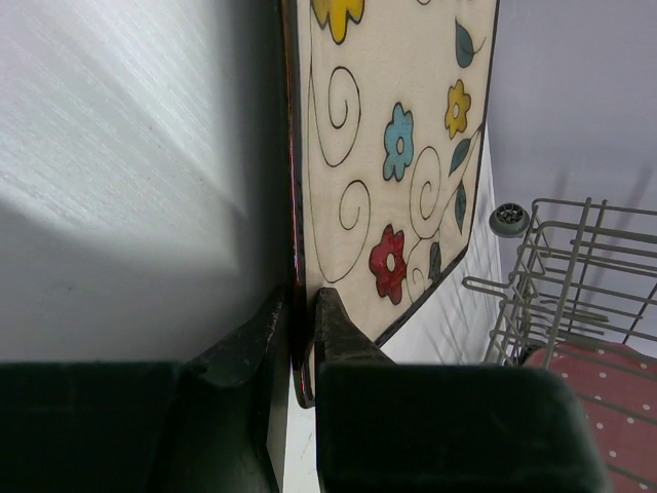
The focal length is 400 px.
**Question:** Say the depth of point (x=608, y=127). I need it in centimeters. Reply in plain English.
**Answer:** Looks like 31.1 cm.

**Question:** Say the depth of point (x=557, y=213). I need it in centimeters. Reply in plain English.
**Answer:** Looks like 40.5 cm.

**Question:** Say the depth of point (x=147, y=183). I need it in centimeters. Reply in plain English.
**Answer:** Looks like 9.9 cm.

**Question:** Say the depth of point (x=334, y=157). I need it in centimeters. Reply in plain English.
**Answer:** Looks like 14.0 cm.

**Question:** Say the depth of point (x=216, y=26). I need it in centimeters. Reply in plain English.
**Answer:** Looks like 10.6 cm.

